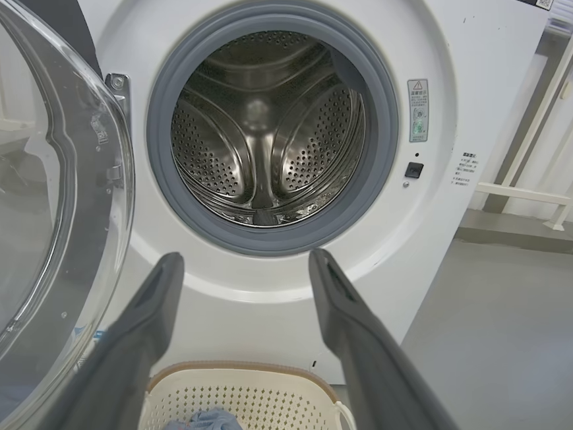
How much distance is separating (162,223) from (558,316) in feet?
3.69

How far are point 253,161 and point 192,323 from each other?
0.32 m

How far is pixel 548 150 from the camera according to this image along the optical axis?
4.350 ft

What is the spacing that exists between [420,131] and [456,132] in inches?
1.64

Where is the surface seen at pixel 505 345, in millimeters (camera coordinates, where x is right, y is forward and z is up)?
(529, 849, -317)

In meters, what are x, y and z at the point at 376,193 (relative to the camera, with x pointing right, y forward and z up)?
(0.121, 0.465, 0.030)

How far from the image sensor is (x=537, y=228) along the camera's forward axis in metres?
1.41

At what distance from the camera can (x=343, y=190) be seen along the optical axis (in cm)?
48.8

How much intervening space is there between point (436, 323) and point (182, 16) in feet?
2.88

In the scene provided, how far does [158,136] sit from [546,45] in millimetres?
1366

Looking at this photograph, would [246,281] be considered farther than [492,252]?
No

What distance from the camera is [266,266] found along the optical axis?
1.650 feet

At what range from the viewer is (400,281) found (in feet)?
1.72

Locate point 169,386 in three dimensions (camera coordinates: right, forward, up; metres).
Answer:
(-0.170, 0.470, -0.250)

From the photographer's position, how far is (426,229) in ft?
1.59

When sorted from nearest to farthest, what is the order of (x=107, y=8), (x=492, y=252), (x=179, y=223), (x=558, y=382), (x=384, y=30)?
(x=107, y=8) < (x=384, y=30) < (x=179, y=223) < (x=558, y=382) < (x=492, y=252)

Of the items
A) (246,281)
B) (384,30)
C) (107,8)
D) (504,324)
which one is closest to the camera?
(107,8)

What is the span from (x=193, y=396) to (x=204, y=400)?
0.02 meters

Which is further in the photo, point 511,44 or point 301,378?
point 301,378

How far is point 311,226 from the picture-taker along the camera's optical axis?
0.49 metres

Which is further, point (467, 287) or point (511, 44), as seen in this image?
point (467, 287)

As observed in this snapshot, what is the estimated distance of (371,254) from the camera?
51.0 centimetres

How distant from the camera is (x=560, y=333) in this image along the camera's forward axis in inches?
36.46
